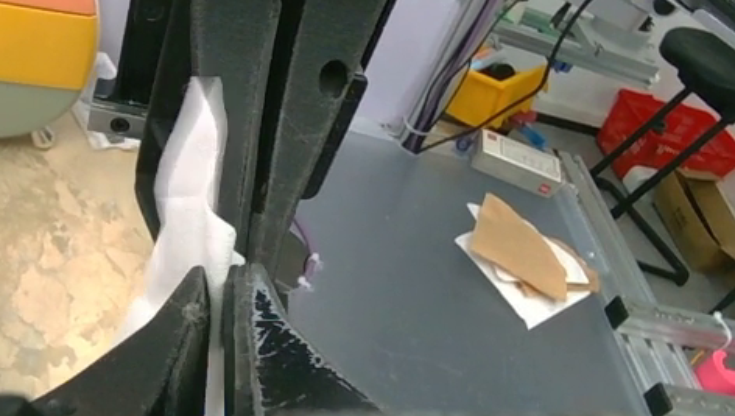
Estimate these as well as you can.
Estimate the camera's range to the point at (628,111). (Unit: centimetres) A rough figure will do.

Roughly 296 centimetres.

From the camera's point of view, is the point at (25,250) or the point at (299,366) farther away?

I think the point at (25,250).

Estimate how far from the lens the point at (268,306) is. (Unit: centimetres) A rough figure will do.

Roughly 12 centimetres.

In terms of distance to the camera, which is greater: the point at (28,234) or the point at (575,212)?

The farther one is the point at (575,212).

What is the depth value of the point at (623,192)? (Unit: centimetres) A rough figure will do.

The depth is 271 centimetres.

